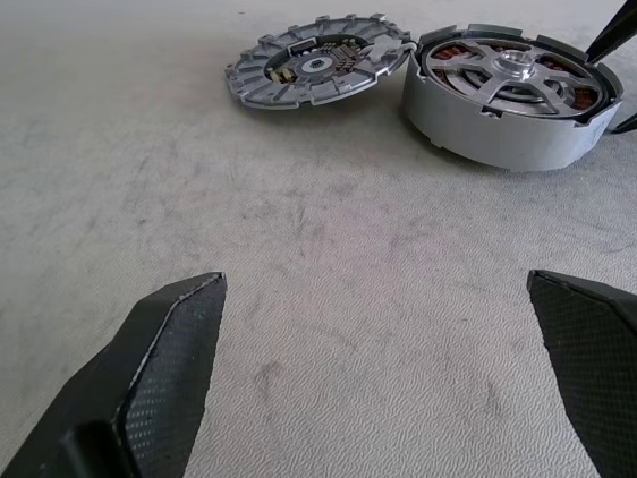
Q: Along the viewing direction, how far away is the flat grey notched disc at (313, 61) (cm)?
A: 23.0 centimetres
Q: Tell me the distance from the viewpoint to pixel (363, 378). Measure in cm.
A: 12.0 centimetres
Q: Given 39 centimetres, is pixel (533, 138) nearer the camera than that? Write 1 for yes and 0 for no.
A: 1
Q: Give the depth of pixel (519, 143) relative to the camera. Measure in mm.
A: 177 millimetres
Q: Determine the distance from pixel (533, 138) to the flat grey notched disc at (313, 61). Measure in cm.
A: 11.6 centimetres
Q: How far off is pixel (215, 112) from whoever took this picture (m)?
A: 0.212 metres
